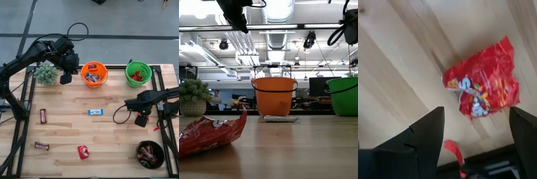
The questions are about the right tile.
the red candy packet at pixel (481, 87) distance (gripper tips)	3.4 cm
